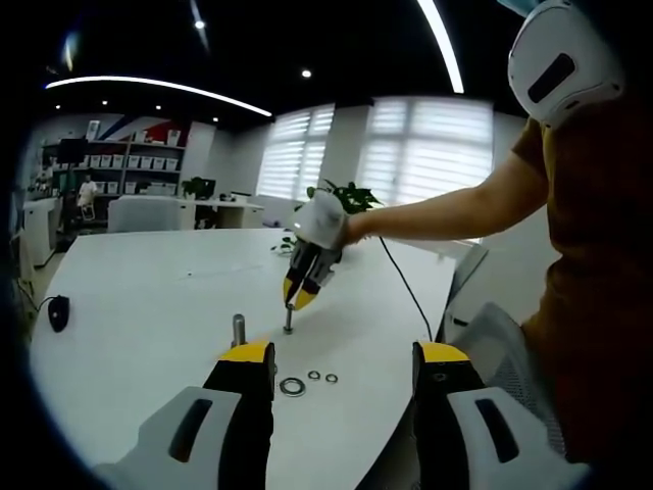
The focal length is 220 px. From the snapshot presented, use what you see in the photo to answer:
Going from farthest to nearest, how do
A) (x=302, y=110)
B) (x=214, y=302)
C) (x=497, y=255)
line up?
(x=302, y=110)
(x=497, y=255)
(x=214, y=302)

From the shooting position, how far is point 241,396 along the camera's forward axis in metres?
0.06

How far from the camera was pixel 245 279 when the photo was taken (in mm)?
589

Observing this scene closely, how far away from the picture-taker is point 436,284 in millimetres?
937

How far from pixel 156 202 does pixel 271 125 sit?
9.898 feet

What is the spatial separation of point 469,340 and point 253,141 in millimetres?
4458

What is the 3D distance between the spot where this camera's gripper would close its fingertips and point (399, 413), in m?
0.23

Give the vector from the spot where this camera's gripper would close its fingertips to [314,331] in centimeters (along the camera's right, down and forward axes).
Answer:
(-4.4, 10.5, 30.3)

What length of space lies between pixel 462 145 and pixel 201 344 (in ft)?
8.30

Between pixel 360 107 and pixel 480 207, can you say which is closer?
pixel 480 207

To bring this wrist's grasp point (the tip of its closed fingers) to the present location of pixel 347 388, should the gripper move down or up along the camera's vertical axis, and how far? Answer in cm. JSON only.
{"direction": "down", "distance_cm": 14.8}

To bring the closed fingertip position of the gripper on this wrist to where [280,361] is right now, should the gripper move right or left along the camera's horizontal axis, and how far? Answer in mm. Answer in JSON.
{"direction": "left", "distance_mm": 91}

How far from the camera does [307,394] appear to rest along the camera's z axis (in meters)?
0.25

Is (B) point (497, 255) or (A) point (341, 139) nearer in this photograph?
(B) point (497, 255)

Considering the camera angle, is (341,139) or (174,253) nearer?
(174,253)

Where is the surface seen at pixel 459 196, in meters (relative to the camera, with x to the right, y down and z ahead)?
(0.201, -0.088, 0.299)

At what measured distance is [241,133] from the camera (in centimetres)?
384.3

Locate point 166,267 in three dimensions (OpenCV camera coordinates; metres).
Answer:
(-0.502, 0.051, 0.501)

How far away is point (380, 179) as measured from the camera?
2386 mm

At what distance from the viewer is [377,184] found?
2412mm

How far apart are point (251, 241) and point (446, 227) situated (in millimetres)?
958

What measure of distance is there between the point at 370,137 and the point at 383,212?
248.8 centimetres

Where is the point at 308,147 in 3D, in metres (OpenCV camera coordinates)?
(-0.396, -1.569, 2.994)

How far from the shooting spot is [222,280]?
0.54 metres

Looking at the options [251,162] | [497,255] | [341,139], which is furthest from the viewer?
[251,162]

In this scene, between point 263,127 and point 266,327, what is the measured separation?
4142 mm

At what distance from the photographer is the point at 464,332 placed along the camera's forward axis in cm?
31.2
